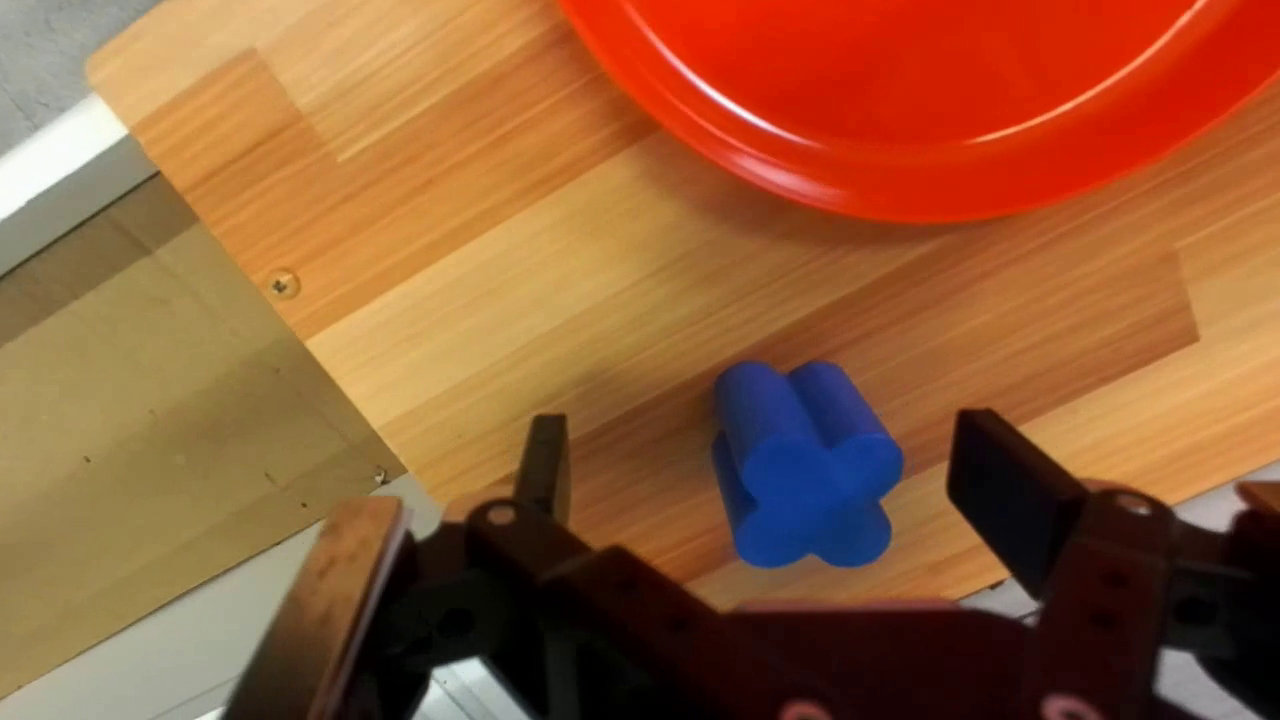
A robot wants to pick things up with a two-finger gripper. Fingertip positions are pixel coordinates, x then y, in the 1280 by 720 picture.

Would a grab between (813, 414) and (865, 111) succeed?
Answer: No

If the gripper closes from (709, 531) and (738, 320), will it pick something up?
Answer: Yes

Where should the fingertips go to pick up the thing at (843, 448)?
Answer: [[668, 434], [910, 436]]

